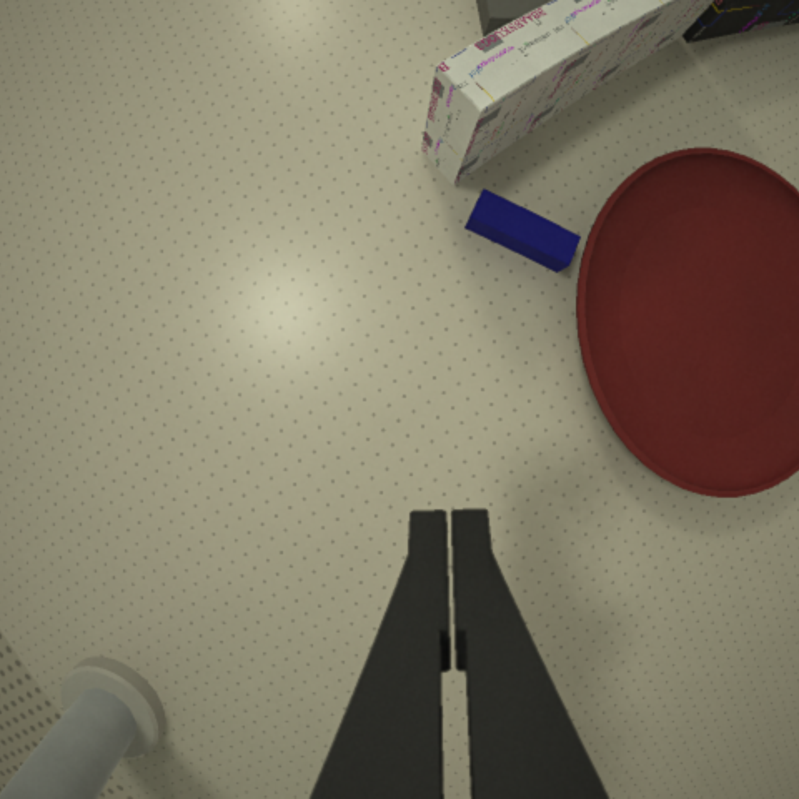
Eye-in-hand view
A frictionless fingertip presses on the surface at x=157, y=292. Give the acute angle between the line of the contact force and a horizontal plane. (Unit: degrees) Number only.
90

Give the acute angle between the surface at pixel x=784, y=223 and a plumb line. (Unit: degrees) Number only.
67

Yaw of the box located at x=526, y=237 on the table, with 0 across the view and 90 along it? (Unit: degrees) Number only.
24

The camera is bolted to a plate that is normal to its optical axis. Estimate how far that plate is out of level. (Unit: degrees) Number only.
3

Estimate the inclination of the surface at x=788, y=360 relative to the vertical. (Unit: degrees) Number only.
90

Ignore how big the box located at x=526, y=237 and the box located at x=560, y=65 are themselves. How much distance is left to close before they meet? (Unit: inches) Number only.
0.7

